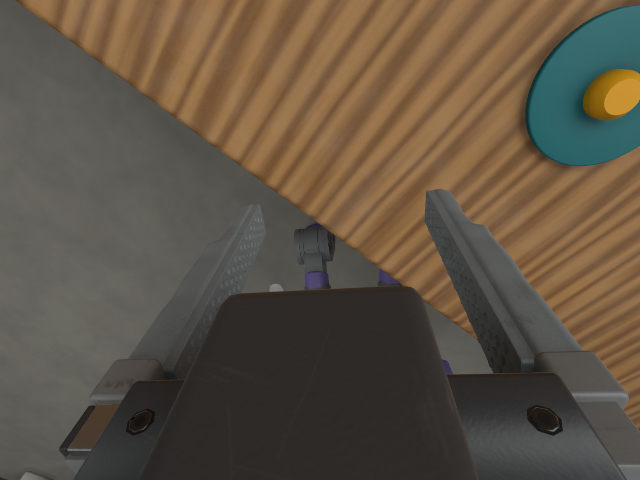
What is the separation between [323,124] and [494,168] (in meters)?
0.179

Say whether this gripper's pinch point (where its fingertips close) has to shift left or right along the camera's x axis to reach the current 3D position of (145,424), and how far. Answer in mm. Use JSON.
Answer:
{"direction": "left", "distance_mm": 42}

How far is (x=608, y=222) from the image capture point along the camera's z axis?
36.0cm

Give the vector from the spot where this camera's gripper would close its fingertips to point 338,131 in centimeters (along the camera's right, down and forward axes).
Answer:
(0.7, -9.4, 16.2)

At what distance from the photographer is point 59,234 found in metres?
1.415

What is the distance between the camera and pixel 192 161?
121.3cm

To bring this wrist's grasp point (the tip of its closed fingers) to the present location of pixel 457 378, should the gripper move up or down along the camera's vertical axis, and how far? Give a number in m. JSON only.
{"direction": "down", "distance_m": 0.039}

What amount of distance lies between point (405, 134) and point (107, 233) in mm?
1451

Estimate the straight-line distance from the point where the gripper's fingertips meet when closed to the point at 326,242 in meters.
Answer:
0.685

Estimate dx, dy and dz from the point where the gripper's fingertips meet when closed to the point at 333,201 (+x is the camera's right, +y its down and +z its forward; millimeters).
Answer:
(4, -29, 200)

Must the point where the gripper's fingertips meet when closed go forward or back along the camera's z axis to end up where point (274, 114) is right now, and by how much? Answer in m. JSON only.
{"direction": "forward", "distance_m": 0.158}

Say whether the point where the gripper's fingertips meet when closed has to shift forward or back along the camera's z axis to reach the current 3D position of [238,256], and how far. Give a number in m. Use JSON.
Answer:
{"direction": "back", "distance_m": 0.035}

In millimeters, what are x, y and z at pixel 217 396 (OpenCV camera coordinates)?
(-11, 17, 37)

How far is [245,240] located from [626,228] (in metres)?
0.427

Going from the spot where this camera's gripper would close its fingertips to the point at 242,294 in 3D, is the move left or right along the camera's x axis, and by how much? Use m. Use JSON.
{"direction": "left", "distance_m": 0.023}

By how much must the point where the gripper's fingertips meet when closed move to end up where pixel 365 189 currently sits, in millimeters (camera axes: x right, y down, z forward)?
(38, -41, 191)

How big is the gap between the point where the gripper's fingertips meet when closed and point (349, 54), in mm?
198

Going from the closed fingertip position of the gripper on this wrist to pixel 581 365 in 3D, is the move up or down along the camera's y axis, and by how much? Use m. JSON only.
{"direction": "down", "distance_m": 0.040}

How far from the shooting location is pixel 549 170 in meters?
0.336

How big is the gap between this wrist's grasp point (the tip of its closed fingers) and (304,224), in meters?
1.152
